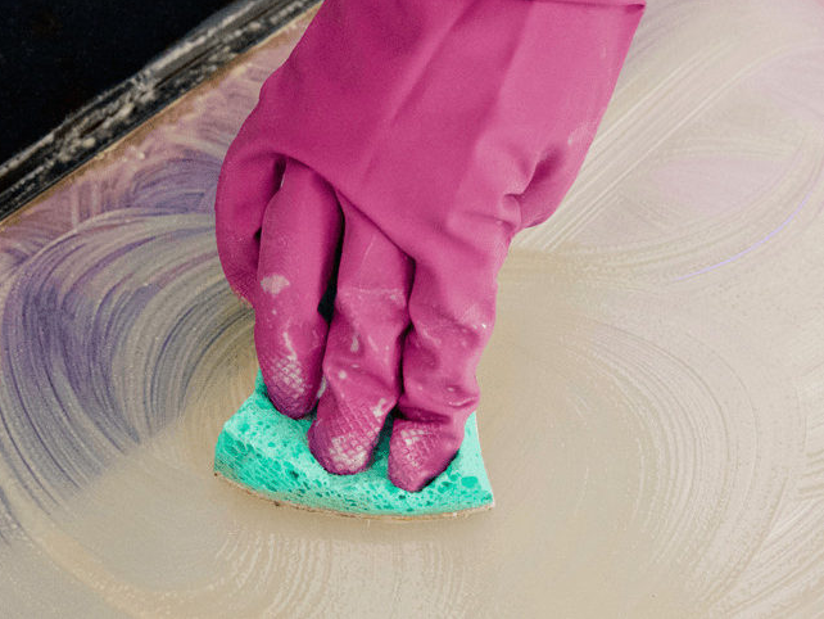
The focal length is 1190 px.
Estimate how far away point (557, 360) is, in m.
0.441
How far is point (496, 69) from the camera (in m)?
0.347
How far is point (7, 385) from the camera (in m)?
0.437
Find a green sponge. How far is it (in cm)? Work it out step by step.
Position in the image: (362, 493)
Opposite edges: (218, 447), (490, 498)
Size in the image = √((490 - 218)² + (498 - 447)²) = 277 px
Real size ≈ 9.5 cm
Distance = focal length · real size / size in the image = 1190 · 9.5 / 277 = 40.8 cm
